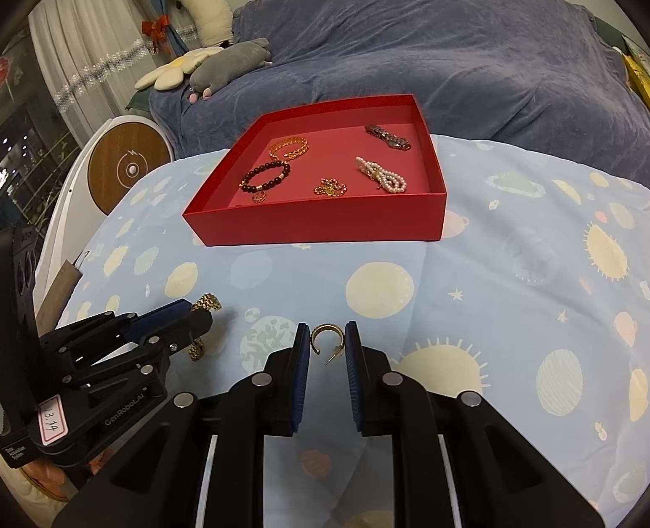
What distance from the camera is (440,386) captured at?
0.137m

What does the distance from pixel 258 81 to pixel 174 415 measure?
106.3cm

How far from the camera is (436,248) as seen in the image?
197mm

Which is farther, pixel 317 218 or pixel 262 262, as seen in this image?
pixel 262 262

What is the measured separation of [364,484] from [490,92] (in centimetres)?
84.2

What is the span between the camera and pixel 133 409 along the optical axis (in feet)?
0.247

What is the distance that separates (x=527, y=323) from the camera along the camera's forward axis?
5.48 inches

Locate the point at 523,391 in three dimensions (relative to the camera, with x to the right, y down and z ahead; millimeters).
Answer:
(128, 82, 115)

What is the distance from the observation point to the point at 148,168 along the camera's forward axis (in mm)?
921

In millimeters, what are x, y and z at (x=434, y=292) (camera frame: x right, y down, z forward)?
(80, 21, 176)

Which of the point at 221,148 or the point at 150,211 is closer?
the point at 150,211

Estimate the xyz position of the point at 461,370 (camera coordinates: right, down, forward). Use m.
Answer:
(0.086, 0.068, 0.138)

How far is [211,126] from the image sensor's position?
0.899 meters

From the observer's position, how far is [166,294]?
0.240 meters

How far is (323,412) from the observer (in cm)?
14.5

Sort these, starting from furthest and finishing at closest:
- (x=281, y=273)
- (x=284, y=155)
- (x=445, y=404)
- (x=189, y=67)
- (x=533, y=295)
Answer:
(x=189, y=67) → (x=284, y=155) → (x=281, y=273) → (x=533, y=295) → (x=445, y=404)

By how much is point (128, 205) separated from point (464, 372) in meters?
0.627

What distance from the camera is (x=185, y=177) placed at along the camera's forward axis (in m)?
0.409

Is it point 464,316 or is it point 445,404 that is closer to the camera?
point 445,404

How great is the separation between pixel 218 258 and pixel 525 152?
1.319 feet

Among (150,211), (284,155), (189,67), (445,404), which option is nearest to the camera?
(445,404)

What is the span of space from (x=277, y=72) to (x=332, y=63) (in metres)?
0.217

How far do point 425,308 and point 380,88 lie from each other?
0.716 metres
